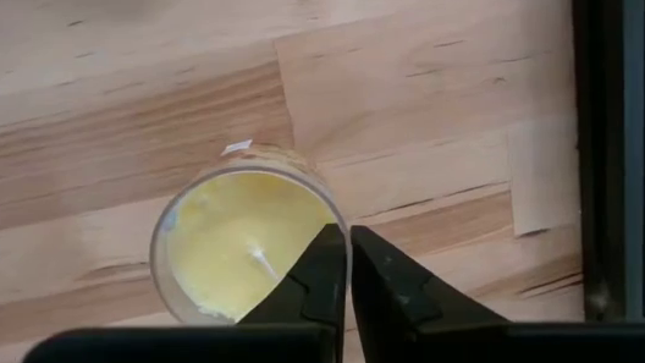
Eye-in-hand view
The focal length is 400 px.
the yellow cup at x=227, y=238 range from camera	0.115 metres
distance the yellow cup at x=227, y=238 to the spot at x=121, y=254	0.051 metres
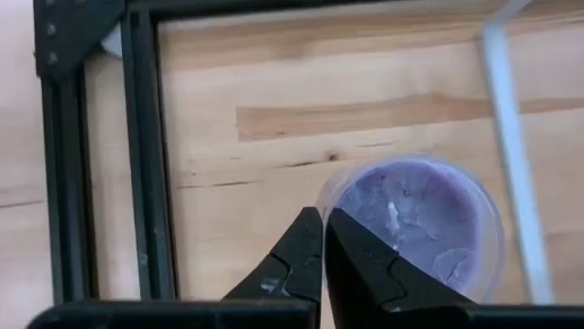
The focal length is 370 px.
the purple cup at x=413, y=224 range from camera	0.118 metres
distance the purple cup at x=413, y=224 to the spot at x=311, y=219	0.041 metres
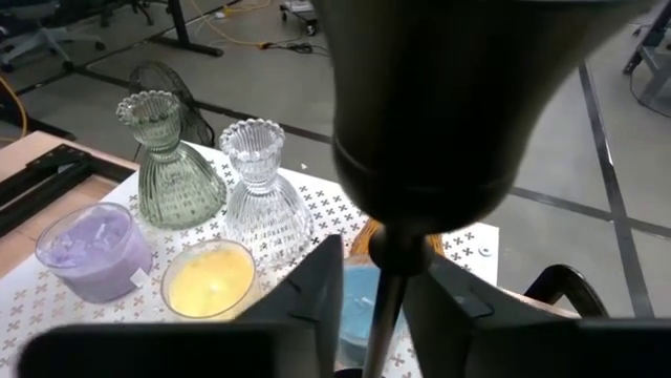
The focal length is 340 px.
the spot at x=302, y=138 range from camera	2.062 metres
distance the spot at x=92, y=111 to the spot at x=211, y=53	1.062 metres
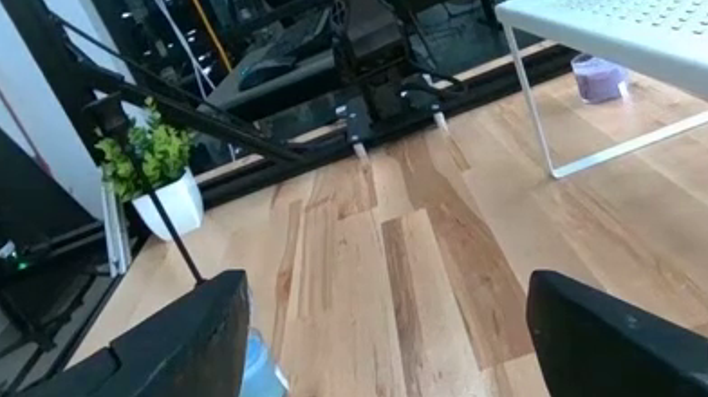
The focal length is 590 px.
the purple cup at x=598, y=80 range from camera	0.614 metres
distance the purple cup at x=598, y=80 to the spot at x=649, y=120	0.094 metres
